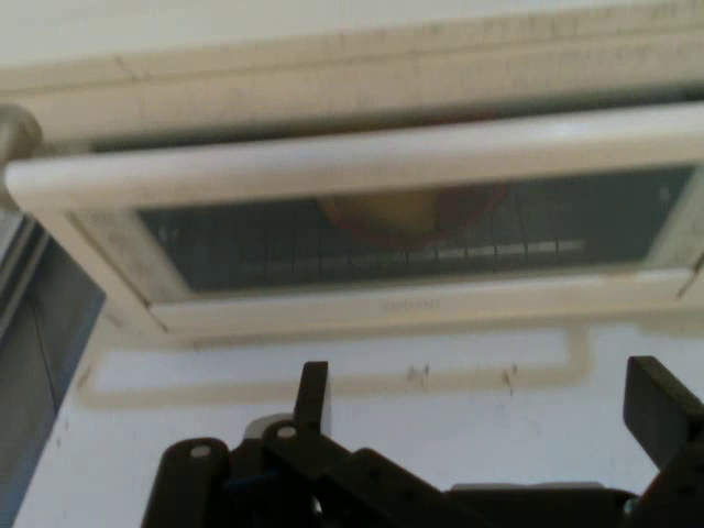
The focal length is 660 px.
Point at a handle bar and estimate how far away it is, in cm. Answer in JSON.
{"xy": [353, 160], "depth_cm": 27.6}
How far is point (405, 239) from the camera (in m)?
0.43
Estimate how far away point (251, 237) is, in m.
0.43
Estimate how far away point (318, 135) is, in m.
0.33
